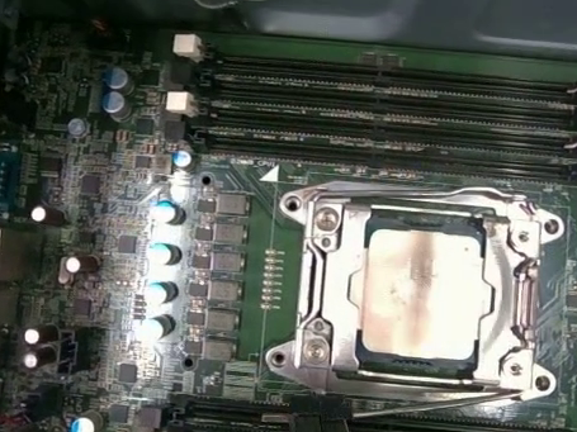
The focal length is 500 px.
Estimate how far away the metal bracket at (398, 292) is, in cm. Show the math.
True size ~ 8.5 cm
Edge pixels: (299, 286), (538, 302)
Size in pixels = sqrt((538 - 299)**2 + (302 - 286)**2) = 240 px
Depth = focal length * true size / size in pixels = 500 * 8.5 / 240 = 17.7 cm
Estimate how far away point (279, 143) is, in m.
0.184
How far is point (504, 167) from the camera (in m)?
0.184
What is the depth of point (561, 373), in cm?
18.0
